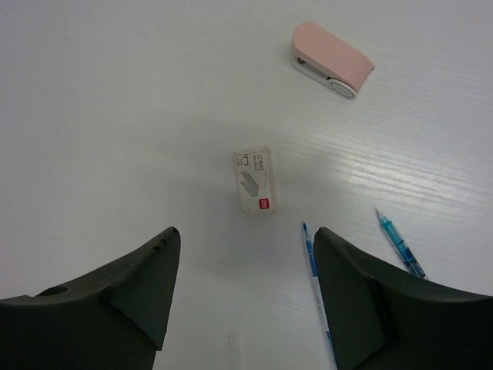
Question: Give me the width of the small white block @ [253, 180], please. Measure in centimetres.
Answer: around 3.0cm

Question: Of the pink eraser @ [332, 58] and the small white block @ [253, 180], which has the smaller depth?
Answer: the pink eraser

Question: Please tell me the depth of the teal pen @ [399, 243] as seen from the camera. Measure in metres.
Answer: around 0.241m

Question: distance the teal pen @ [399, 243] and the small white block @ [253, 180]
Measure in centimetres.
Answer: around 12.7cm

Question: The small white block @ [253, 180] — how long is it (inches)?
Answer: around 2.1in

